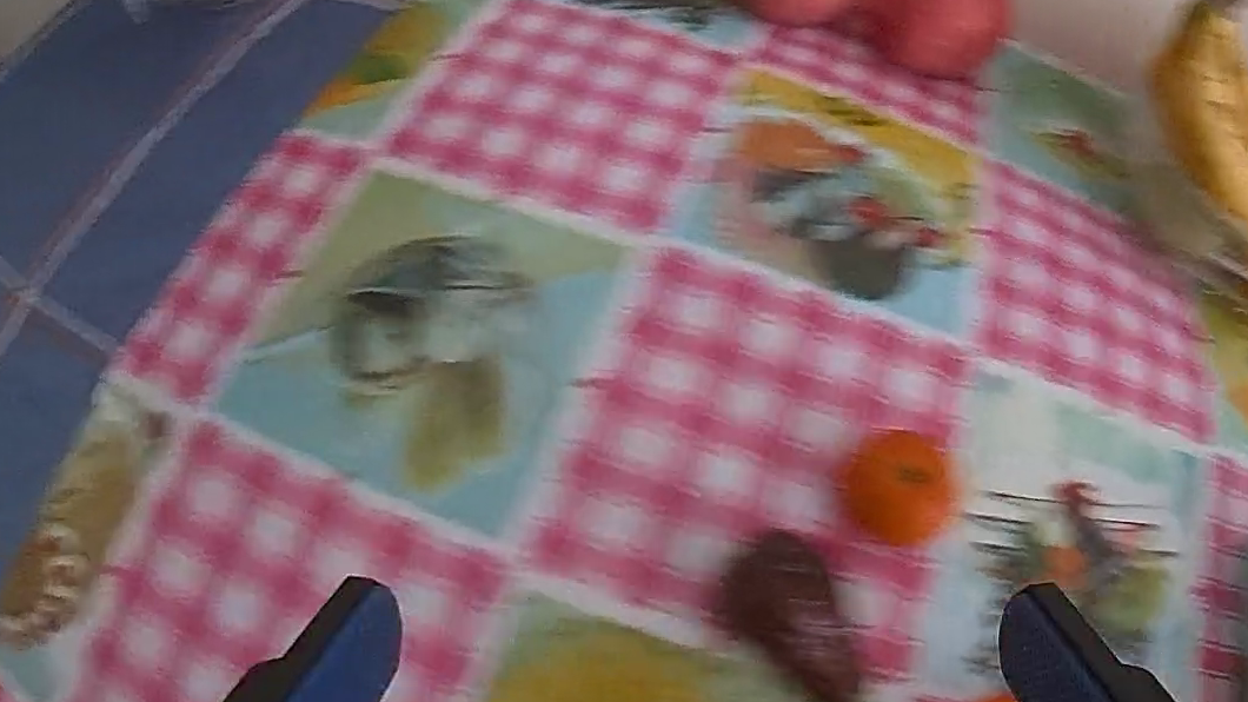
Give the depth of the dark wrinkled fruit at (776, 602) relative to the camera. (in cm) 18.0 cm
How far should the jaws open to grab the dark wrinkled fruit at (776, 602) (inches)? 1.1 in
